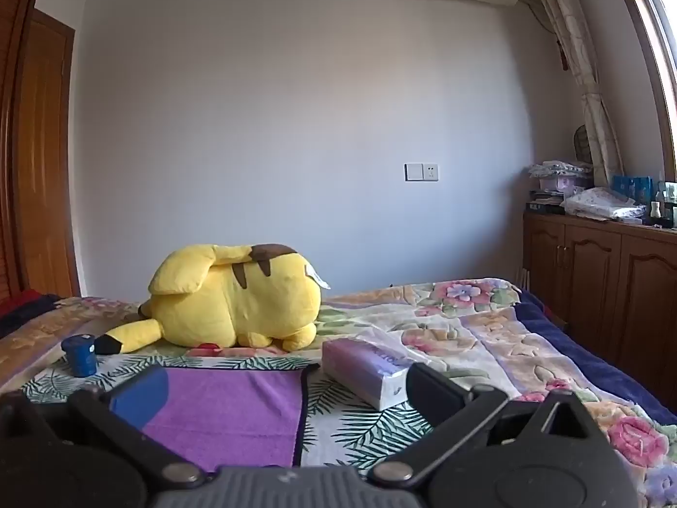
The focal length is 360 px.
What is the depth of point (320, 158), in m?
1.637
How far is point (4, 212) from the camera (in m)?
0.794
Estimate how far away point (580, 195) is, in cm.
112.6
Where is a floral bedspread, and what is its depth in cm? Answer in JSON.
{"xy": [464, 328], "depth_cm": 75.2}
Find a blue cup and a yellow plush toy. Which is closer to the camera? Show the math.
Blue cup: at (80, 348), depth: about 54.9 cm
Yellow plush toy: at (220, 295), depth: about 74.4 cm
Compare the depths: 54.9 < 74.4
Closer: blue cup
